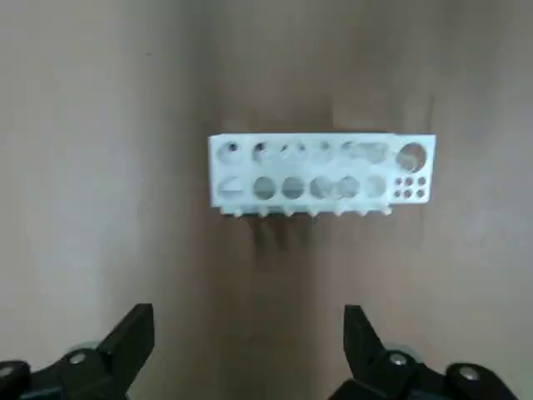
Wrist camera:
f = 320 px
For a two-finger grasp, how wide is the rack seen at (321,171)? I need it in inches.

about 3.1 in

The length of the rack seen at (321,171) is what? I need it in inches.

about 8.7 in

